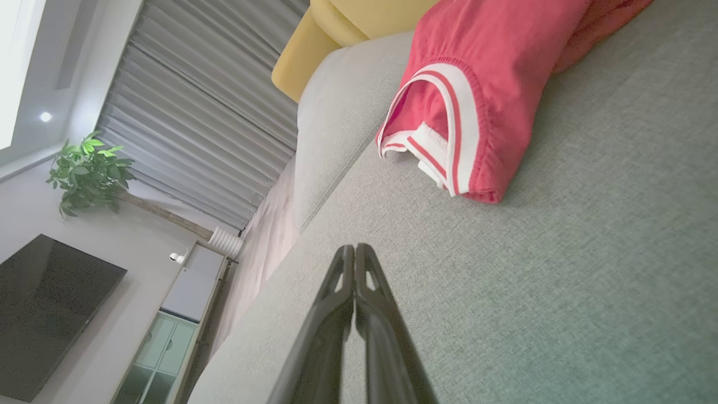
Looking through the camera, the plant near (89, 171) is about 275.5 centimetres away.
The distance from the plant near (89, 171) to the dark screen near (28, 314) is 148.0 centimetres.
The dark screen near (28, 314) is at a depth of 178.6 centimetres.
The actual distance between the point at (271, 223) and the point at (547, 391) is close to 279.9 centimetres.
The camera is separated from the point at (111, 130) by 342.5 centimetres.
